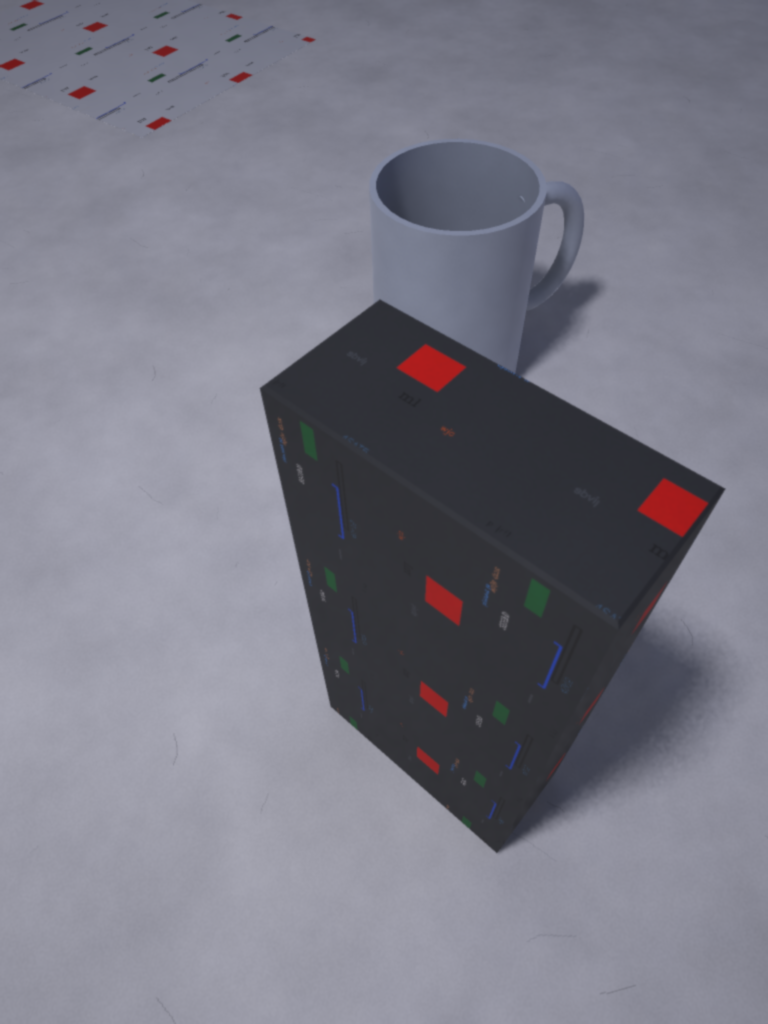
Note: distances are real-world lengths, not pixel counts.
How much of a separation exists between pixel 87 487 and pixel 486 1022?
0.277 m

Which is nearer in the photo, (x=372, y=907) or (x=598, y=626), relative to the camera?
(x=598, y=626)

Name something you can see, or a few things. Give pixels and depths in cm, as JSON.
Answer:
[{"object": "box", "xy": [468, 554], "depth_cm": 12.7}]

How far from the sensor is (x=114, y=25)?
67.3 centimetres

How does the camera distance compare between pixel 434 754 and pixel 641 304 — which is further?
pixel 641 304

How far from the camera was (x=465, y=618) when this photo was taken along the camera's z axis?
0.145 metres

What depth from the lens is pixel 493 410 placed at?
136 millimetres

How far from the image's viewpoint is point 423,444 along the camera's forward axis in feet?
0.432

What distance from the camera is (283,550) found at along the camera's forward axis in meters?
0.327

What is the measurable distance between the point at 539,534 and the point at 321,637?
0.123m

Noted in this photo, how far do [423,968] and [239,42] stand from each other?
718mm

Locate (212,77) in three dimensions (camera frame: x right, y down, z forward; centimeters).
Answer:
(-14.5, -36.7, 60.6)

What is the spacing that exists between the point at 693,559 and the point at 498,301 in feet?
0.475

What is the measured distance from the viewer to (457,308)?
32.1 centimetres

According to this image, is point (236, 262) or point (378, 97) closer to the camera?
point (236, 262)

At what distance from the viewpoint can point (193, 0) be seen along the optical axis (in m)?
0.705

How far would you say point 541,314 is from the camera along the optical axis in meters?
0.420

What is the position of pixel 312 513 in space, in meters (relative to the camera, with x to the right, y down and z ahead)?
(-0.016, 0.000, 0.166)
